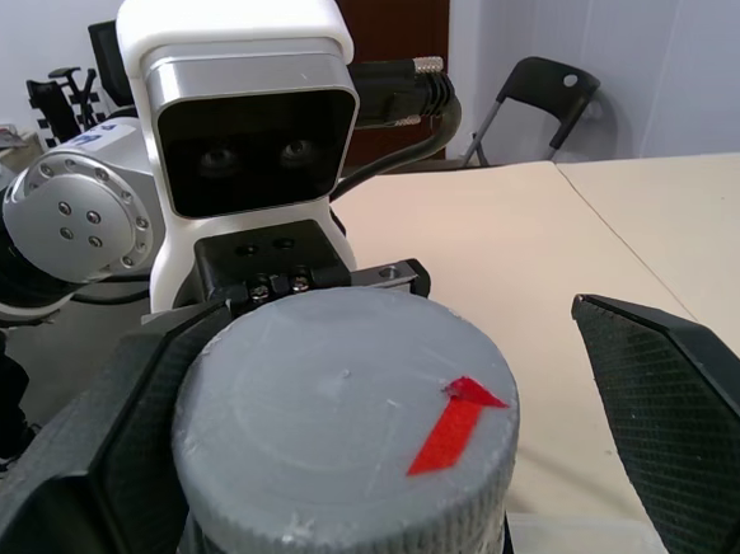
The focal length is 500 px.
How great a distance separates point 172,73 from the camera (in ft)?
0.313

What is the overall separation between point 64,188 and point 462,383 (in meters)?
0.196

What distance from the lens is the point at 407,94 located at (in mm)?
138

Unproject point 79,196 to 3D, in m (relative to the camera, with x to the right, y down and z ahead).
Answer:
(-0.118, -0.033, 0.202)

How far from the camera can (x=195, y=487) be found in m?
0.062

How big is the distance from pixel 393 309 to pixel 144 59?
71 mm

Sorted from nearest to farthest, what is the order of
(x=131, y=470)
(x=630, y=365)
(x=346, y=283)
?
1. (x=131, y=470)
2. (x=630, y=365)
3. (x=346, y=283)

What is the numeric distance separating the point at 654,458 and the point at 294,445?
5.4 centimetres

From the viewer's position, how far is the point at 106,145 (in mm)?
205

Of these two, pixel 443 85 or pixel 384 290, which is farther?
pixel 443 85

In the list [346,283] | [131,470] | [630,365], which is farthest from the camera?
[346,283]

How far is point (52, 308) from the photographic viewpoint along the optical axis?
0.862 feet

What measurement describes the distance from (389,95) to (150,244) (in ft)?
0.428

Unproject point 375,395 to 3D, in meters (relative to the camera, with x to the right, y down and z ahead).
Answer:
(0.001, 0.016, 0.068)

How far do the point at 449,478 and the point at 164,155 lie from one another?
89mm

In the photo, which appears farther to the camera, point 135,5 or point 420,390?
point 135,5

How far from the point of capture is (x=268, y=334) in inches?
3.10

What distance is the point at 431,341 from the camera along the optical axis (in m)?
0.076

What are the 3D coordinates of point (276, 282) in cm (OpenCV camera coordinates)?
(-2.3, 0.1, 12.4)

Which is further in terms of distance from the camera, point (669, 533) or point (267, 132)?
point (267, 132)

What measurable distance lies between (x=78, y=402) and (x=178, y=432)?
13 millimetres

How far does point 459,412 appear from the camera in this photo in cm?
6.6

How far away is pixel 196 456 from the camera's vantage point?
64mm
